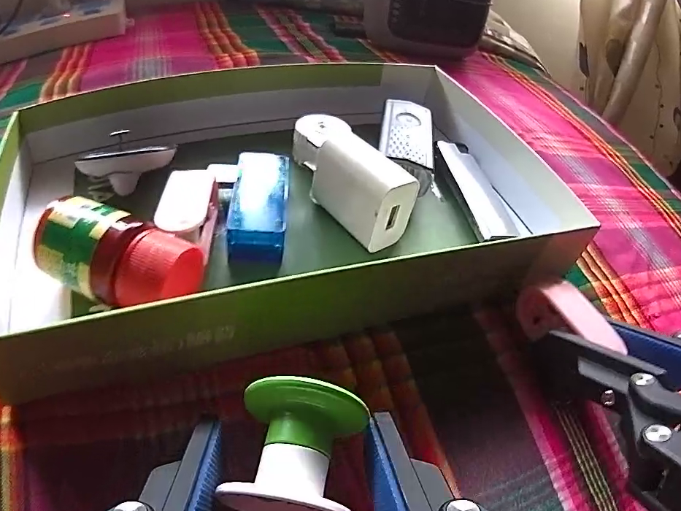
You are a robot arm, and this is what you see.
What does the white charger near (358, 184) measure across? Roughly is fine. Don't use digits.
Two inches
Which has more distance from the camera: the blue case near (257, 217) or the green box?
The blue case
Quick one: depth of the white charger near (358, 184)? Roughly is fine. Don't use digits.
Six inches
